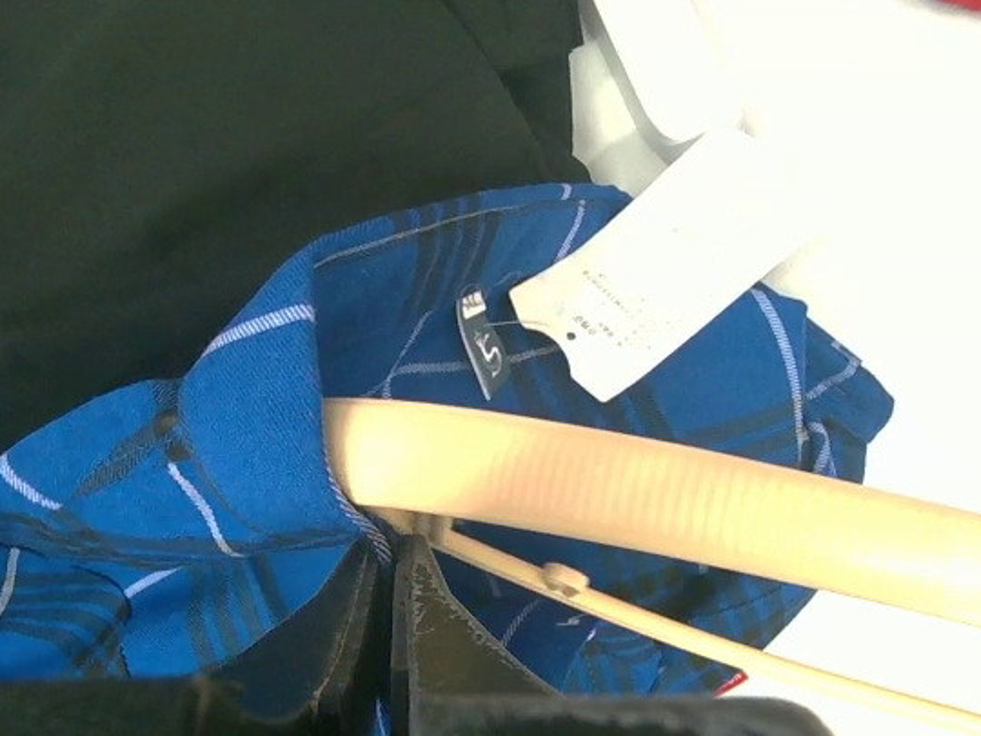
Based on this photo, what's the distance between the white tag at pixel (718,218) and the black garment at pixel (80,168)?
Around 20.9cm.
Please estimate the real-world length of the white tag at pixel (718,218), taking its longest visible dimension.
9.4cm.
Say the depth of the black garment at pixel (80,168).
22.7cm or so.
